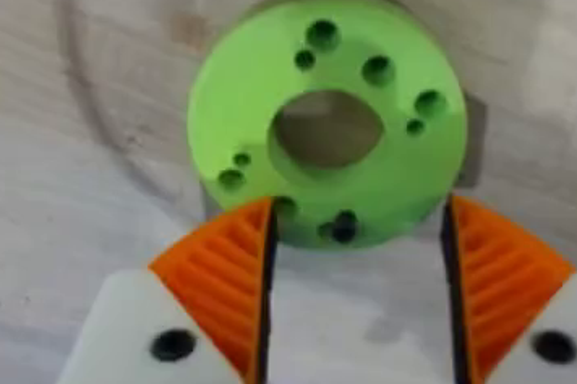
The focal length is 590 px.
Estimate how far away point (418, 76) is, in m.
0.176
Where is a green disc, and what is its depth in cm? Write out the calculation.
Position in the image: (329, 39)
Edges: (188, 119), (464, 119)
Size in the image = 464 - 188 = 276 px
Actual size ≈ 8.6 cm
Depth = focal length × actual size / size in the image = 590 × 8.6 / 276 = 18.4 cm
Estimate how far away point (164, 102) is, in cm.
20.3
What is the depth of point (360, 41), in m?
0.171
